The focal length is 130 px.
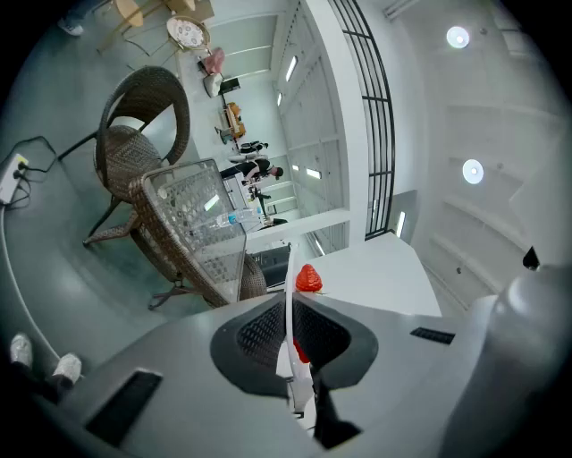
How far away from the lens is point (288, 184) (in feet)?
21.527

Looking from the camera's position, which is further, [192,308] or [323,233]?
[323,233]

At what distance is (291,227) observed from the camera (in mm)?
2403

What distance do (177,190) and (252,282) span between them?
2.917ft

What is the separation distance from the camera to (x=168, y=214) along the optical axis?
304 millimetres

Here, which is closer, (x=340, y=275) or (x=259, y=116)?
(x=340, y=275)

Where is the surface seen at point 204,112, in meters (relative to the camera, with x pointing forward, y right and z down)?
(2.445, -2.083, -2.899)

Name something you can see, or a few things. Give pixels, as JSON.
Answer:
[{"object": "plate", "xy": [290, 304]}]

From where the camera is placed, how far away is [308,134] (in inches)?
137.87

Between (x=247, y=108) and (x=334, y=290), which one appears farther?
(x=247, y=108)

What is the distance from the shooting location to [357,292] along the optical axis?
6.619 ft

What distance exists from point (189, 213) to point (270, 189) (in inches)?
252.07

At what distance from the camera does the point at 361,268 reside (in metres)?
2.382

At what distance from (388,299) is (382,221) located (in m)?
1.894

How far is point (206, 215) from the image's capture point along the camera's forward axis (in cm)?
51.5

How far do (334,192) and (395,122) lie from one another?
2136 mm

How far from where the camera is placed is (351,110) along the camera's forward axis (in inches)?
61.45

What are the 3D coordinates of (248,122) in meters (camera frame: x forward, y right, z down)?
(5.008, -1.704, -4.660)
